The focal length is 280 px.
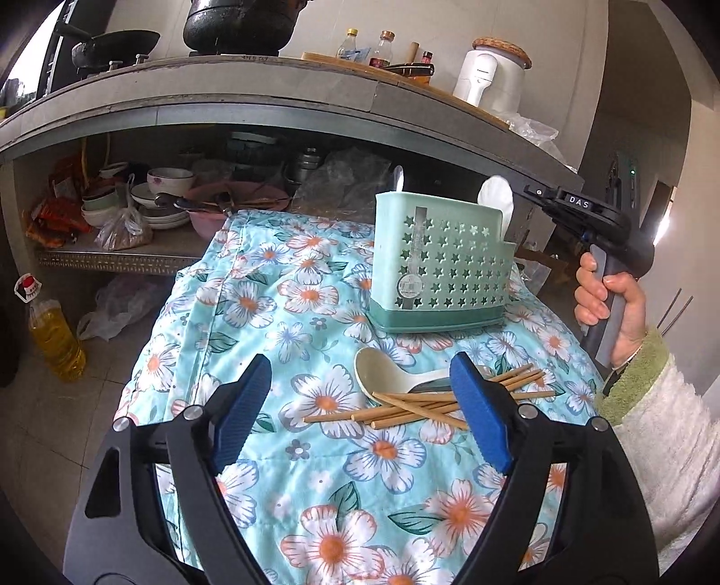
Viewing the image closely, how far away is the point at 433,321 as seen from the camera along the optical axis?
0.292 m

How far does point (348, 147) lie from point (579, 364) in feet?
2.165

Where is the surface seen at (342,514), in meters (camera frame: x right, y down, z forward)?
(-0.013, 0.153, 0.140)

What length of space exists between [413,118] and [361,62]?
456mm

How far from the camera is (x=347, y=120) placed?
0.410 meters

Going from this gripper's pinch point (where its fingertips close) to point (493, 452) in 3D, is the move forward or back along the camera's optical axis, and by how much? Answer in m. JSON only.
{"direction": "back", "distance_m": 0.063}

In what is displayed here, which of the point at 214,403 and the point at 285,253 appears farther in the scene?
the point at 285,253

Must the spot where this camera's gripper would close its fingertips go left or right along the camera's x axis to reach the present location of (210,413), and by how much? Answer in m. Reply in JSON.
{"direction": "left", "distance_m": 0.048}

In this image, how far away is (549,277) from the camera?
1.049 metres

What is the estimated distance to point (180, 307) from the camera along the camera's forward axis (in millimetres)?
253

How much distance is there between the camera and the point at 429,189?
0.806m

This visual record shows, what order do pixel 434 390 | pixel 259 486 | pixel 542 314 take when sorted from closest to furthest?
pixel 259 486 < pixel 434 390 < pixel 542 314

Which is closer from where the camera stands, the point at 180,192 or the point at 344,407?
the point at 344,407

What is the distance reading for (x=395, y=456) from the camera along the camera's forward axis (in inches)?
7.32

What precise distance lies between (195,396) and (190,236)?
544 millimetres

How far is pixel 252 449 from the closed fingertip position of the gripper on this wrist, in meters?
0.121

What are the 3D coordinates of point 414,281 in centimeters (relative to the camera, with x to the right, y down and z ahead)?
(5.3, -0.5, 27.5)

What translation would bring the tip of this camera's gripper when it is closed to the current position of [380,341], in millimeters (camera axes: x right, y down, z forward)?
(19, 23, 156)

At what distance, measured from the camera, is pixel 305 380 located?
0.225 m

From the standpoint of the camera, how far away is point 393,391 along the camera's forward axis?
0.230 meters

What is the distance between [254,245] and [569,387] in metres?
0.491

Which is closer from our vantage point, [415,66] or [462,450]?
[462,450]

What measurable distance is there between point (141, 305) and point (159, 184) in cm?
44.1

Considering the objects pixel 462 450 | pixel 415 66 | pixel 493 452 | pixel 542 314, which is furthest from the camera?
pixel 542 314

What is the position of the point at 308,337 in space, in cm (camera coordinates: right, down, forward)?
(-5.0, 4.8, 25.5)

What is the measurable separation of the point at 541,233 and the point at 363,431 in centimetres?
162.6

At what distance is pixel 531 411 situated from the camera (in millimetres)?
71
